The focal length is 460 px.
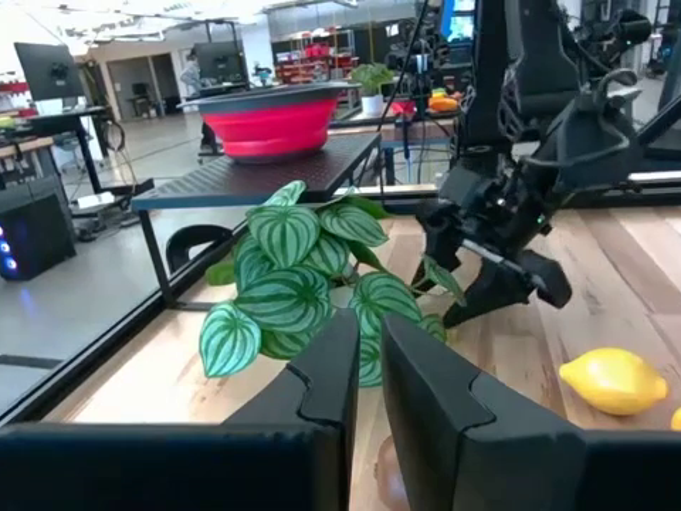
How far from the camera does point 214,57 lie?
4192mm

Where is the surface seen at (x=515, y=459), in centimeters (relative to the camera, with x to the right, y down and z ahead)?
(1.7, 2.0, 4.5)

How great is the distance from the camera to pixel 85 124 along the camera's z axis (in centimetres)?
445.2

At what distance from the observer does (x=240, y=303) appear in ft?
1.17

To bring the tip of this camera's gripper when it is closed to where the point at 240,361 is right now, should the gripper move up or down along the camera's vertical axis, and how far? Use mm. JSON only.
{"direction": "down", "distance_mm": 61}

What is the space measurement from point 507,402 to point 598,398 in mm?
297

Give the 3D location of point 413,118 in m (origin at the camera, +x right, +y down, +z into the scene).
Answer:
(0.289, -0.546, 1.846)

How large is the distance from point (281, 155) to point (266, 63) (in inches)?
154.57

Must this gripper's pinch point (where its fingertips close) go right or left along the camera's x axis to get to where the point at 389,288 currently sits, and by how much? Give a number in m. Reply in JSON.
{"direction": "right", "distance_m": 0.030}

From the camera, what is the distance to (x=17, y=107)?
12.679 feet

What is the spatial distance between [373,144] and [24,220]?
3494mm

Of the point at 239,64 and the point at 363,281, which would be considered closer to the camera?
the point at 363,281

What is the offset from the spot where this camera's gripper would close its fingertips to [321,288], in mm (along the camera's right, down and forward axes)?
(-22, 6, 249)

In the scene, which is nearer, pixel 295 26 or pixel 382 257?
pixel 382 257

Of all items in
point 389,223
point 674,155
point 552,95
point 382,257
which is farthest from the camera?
point 674,155

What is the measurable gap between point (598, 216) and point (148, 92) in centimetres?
489.4

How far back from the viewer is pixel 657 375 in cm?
30.5

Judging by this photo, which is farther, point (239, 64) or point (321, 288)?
point (239, 64)

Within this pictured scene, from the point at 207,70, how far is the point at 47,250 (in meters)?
2.12

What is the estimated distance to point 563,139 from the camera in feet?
1.23

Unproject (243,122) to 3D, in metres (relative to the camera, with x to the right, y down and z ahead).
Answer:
(-0.117, -0.159, 0.548)

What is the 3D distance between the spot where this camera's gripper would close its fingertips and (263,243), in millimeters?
265

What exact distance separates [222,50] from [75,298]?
8.501 feet

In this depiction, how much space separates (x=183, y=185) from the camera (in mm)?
532

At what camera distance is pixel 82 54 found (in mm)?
4235

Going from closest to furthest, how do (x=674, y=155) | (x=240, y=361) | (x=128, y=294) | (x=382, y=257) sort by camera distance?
(x=240, y=361) → (x=382, y=257) → (x=674, y=155) → (x=128, y=294)

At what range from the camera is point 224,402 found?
37.4 cm
